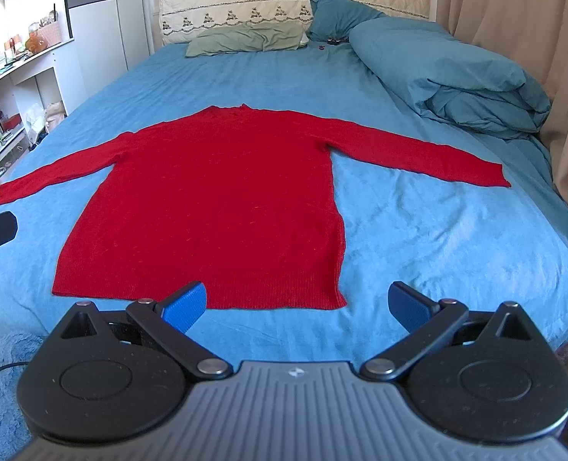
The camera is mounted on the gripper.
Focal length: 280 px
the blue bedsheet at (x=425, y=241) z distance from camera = 39.0 cm.
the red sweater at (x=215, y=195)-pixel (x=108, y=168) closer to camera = The red sweater at (x=215, y=195).
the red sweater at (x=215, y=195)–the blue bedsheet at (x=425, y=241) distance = 34.0 cm.
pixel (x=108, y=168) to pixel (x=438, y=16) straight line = 161.5 cm.
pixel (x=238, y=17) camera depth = 136.2 cm.
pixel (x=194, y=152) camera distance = 56.3 cm.
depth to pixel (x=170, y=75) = 107.5 cm.
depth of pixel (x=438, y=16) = 99.2 cm.
